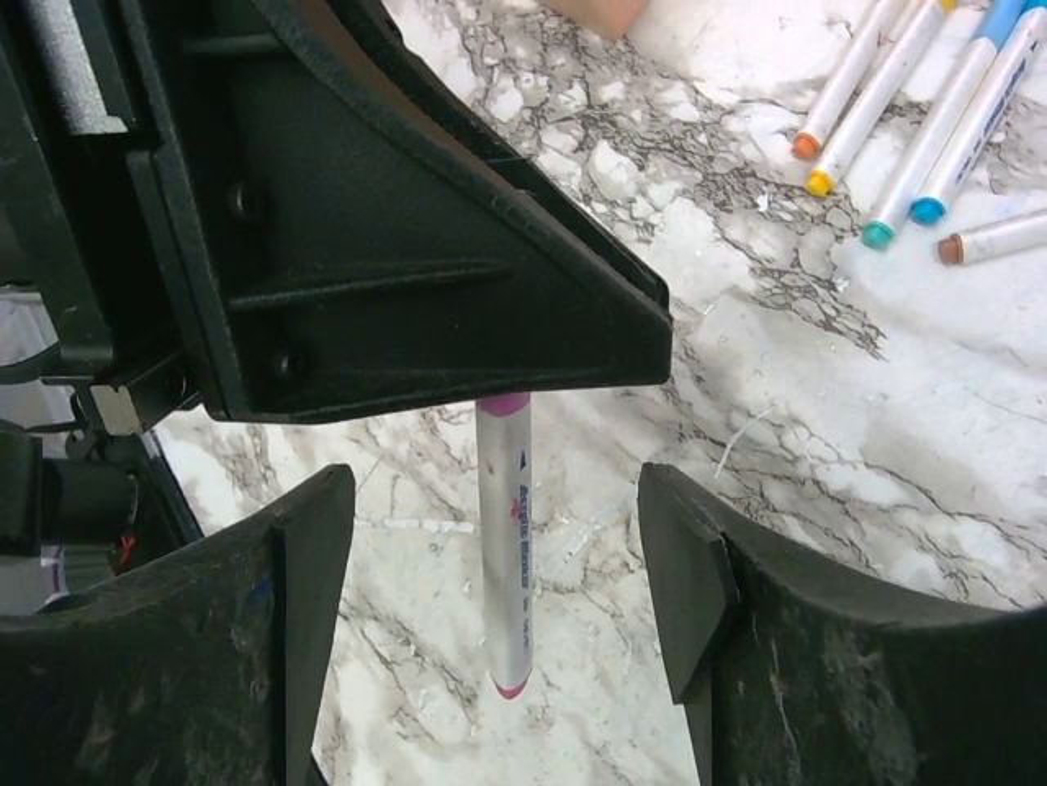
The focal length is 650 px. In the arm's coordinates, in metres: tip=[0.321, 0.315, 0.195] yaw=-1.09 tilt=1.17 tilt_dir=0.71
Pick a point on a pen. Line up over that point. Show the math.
Pen: at (509, 590)
Going straight down, the gripper lands at: (682, 510)
Gap right in the picture ≈ -0.007 m
Gap up in the picture ≈ -0.027 m
Picture right, in the arm's axes = (cos(yaw), sin(yaw)) = (cos(-1.09), sin(-1.09)) = (0.462, -0.887)
Picture up, in the arm's axes = (-sin(yaw), cos(yaw)) = (0.887, 0.462)
Move = gap right * picture right + gap up * picture up = -0.007 * (0.462, -0.887) + (-0.027) * (0.887, 0.462) = (-0.027, -0.006) m
Target = tip + move = (0.321, 0.315) + (-0.027, -0.006) = (0.294, 0.309) m
Distance to move = sqrt((-0.027)^2 + (-0.006)^2) = 0.028 m
Already lined up (within 0.02 m)? 0.028 >= 0.02, so no
